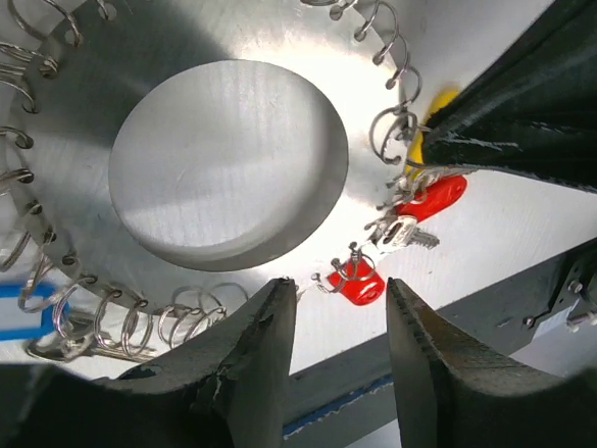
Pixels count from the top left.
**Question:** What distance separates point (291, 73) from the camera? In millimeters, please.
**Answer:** approximately 168 millimeters

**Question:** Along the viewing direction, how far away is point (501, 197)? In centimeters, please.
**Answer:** approximately 28.1 centimeters

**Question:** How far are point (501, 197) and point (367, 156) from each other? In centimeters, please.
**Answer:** approximately 13.1 centimeters

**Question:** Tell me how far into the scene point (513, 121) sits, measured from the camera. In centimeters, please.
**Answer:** approximately 15.0 centimeters

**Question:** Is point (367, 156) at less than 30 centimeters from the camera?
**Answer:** yes

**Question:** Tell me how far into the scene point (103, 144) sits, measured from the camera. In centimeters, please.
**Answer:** approximately 15.1 centimeters

